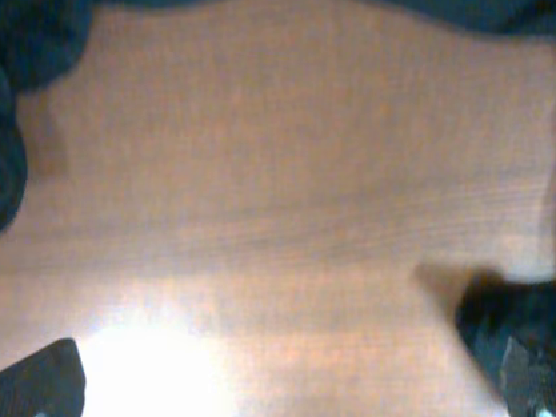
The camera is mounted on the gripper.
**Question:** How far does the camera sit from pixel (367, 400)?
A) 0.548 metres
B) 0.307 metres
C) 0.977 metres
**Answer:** B

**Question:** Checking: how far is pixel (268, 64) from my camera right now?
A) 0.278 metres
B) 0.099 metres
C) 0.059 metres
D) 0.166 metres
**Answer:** A

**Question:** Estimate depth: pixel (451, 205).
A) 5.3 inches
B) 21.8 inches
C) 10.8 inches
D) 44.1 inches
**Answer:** C

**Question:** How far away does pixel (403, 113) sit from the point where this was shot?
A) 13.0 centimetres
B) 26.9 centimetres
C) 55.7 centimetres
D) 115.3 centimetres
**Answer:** B

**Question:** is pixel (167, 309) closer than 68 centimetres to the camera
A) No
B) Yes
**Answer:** B

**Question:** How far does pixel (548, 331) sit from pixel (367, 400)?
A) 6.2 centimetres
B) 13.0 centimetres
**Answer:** B

